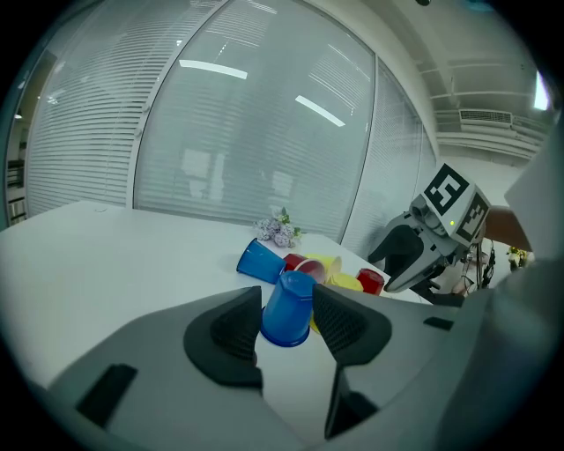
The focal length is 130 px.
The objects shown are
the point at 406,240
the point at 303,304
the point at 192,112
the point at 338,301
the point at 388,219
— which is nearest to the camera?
the point at 338,301

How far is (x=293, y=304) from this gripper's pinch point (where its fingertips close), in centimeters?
3.0

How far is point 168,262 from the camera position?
0.202 meters

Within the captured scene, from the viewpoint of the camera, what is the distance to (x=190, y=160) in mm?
399

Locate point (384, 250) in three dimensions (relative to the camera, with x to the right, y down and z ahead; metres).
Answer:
(0.187, 0.053, 0.211)

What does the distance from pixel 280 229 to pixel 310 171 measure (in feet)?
1.148

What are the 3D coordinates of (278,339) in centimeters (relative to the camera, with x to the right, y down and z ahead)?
(-0.7, 13.8, 12.7)

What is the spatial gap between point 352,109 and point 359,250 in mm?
977

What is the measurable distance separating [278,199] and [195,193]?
335 millimetres

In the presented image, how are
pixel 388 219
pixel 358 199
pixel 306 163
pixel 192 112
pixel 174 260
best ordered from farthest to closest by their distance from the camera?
pixel 388 219 → pixel 358 199 → pixel 306 163 → pixel 192 112 → pixel 174 260

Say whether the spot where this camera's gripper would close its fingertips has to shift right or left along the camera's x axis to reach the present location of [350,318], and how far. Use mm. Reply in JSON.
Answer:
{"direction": "right", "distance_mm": 23}

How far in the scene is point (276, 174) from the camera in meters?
0.540

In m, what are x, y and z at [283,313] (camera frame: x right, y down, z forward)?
(-0.001, 0.095, 0.123)

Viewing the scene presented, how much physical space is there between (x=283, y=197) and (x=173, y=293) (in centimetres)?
51.0

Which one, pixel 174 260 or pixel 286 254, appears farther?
pixel 286 254

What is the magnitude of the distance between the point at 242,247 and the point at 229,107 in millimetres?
508

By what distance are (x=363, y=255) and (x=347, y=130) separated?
0.934 m

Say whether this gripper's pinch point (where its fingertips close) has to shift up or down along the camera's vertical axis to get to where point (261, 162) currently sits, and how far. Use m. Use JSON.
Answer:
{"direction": "up", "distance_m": 0.291}

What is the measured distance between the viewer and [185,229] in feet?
1.125

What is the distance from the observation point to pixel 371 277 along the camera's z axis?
0.181 m

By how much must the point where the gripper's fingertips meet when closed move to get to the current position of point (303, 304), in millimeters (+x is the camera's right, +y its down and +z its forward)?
(12, 28, 9)

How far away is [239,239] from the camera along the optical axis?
0.395 meters

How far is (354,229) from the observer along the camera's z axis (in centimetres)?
84.1

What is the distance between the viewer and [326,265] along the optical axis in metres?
0.249

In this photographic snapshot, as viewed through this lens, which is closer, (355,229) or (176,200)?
(176,200)

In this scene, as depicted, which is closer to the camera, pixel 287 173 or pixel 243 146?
pixel 243 146

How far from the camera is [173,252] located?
0.761 ft
